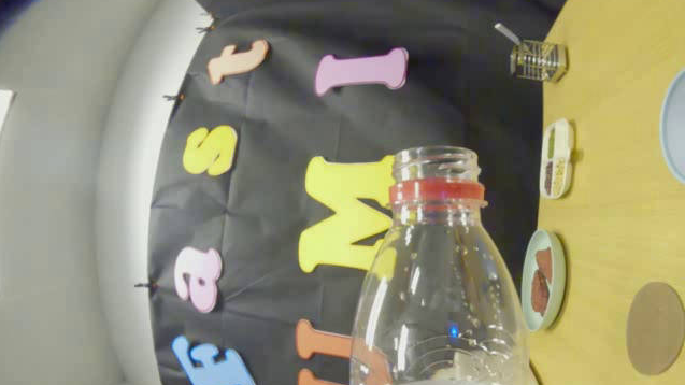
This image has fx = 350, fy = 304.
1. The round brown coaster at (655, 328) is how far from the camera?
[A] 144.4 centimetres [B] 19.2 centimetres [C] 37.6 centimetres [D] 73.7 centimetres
[B]
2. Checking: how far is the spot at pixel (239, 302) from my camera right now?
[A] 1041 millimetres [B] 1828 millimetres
[A]
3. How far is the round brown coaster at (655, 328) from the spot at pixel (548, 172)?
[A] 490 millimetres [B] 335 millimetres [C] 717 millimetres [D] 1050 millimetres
[A]
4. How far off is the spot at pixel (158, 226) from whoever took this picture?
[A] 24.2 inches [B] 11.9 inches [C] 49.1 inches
[C]
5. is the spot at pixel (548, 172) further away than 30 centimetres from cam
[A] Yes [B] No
[A]
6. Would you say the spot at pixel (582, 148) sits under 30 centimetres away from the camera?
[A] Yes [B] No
[B]
